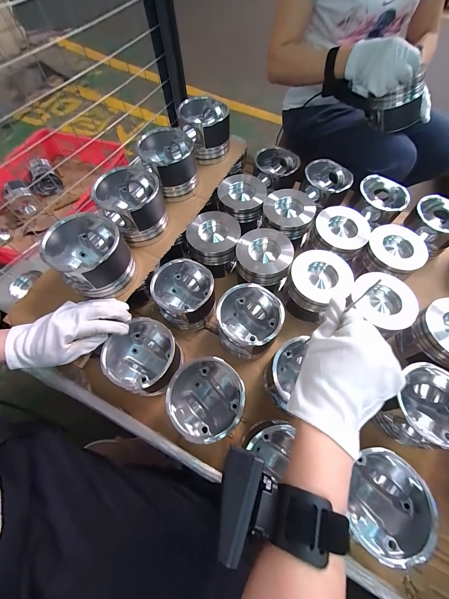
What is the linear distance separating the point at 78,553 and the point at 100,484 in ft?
0.249

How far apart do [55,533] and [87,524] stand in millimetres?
32

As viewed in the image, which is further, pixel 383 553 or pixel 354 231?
pixel 354 231

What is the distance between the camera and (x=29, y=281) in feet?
1.613

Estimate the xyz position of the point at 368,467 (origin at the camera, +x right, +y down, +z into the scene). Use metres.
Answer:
(0.204, 0.234, 0.367)

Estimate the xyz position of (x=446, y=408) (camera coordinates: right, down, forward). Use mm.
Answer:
(346, 166, 396)

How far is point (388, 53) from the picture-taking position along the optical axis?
17.36 inches

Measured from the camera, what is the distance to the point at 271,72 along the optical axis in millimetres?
673

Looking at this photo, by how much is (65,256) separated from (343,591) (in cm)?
45.0

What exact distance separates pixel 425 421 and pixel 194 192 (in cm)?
57.9

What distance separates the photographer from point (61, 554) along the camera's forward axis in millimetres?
302

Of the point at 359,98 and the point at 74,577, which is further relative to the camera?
the point at 359,98

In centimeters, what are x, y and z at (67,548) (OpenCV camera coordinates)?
(-17.2, 27.2, 30.4)

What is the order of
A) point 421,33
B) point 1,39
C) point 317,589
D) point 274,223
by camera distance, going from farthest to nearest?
point 1,39 > point 421,33 > point 274,223 > point 317,589

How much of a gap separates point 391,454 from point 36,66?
2.397 metres

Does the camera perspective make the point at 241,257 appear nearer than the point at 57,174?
Yes

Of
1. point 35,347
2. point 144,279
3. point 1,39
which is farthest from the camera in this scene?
point 1,39

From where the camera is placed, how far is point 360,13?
551 mm

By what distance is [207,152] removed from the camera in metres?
0.572

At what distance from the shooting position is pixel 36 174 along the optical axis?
3.504 feet

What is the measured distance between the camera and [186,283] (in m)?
0.514

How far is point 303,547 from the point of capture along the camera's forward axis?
0.172m

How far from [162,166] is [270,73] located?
0.507 meters
